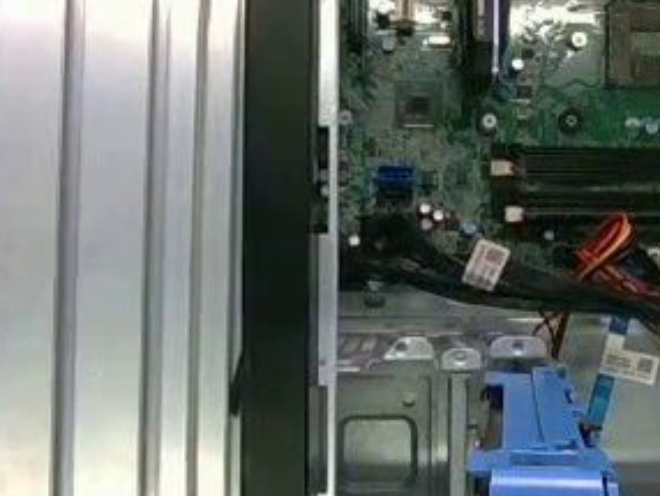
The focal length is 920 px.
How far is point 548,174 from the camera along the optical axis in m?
0.411

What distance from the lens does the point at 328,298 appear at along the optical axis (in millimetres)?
273

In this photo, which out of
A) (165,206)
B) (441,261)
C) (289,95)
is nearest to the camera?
(289,95)

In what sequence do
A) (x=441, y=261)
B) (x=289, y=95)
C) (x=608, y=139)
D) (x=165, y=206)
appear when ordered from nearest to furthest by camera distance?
(x=289, y=95) < (x=441, y=261) < (x=608, y=139) < (x=165, y=206)

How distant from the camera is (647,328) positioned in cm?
38.0

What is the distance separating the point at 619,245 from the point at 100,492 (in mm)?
265

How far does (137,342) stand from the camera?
1.465ft

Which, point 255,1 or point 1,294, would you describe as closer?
point 255,1

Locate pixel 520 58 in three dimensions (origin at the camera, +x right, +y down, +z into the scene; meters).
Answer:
(0.088, -0.088, 0.419)

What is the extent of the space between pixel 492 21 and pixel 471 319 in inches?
5.54

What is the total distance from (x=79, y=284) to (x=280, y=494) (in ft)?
0.708

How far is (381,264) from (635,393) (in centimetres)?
15.0

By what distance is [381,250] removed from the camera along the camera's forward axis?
395 millimetres

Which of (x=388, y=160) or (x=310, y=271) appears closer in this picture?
(x=310, y=271)

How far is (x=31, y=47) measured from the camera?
1.492 ft

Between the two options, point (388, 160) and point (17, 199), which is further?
point (17, 199)

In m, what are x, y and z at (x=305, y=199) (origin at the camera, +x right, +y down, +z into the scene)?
(-0.006, -0.014, 0.269)

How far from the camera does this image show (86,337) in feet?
1.473

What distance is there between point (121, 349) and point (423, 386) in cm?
14.2

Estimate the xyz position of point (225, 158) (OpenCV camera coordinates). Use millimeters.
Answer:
(-48, -42, 445)

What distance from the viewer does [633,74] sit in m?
0.414

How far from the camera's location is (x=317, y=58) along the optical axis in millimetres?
275

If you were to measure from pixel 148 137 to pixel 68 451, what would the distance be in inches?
5.93
